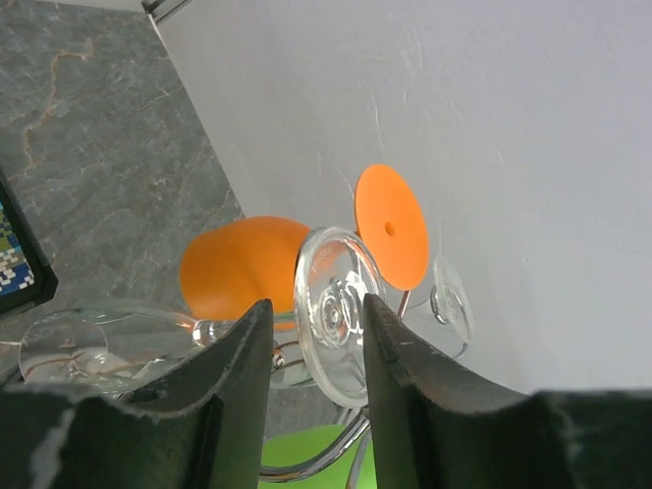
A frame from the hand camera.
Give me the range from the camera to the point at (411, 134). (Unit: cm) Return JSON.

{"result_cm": 59.6}

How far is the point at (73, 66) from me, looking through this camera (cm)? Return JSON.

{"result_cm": 49.1}

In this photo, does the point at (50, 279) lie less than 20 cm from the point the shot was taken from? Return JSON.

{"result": false}

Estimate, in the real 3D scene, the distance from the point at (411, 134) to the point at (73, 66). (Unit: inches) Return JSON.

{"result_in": 16.4}

